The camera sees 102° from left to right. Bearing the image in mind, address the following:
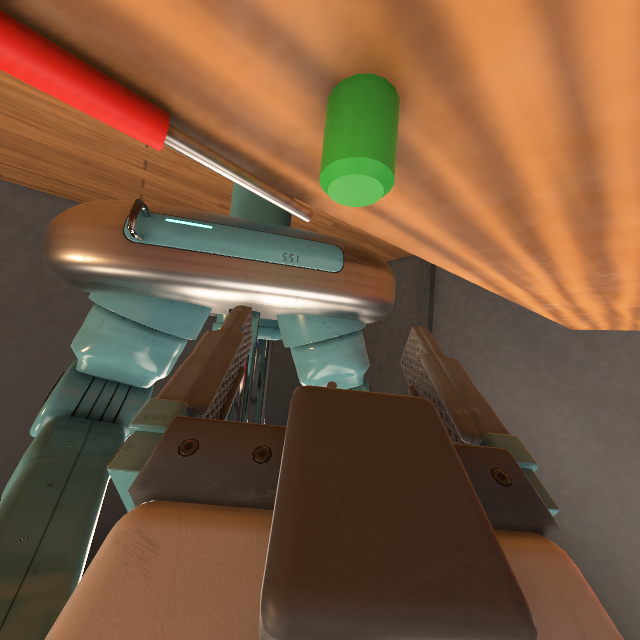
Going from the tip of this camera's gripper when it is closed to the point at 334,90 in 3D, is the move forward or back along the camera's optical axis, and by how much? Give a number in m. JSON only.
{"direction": "back", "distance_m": 0.029}

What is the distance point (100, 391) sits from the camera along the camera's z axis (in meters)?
0.35

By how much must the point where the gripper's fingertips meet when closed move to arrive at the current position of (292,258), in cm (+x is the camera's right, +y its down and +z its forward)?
(-4.0, -8.5, 15.7)

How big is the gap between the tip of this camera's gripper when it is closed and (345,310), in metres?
0.20

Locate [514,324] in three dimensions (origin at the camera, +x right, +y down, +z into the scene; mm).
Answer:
(1457, 34, 1918)

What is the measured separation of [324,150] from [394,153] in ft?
0.12

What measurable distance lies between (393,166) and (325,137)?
38mm

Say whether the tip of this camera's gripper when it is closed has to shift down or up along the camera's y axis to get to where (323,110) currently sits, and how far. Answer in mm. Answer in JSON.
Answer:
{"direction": "up", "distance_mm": 127}

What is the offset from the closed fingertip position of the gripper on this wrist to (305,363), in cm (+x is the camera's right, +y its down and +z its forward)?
(-3.0, 6.1, 26.1)

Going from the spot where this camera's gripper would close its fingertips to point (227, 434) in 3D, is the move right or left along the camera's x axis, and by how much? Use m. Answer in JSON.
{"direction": "left", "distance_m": 0.030}

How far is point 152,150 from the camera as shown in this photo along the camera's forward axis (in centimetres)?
144.4

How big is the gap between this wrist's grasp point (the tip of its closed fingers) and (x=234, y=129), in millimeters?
143

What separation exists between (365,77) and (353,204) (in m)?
0.06

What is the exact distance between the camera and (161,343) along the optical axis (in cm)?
36.8

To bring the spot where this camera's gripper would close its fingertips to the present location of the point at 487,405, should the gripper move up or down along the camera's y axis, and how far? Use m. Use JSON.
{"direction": "down", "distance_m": 0.024}

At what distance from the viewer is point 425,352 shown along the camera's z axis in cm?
13.1

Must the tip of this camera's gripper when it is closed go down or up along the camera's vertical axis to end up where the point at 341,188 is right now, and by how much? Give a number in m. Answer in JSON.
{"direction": "up", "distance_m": 0.079}

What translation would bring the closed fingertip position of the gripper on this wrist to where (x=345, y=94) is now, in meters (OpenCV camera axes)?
(0.006, -0.118, -0.034)

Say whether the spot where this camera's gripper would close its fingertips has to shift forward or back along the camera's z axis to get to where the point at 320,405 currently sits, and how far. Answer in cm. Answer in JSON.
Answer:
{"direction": "back", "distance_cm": 10.7}

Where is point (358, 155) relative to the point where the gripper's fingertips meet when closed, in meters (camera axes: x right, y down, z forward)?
(0.012, -0.086, -0.040)
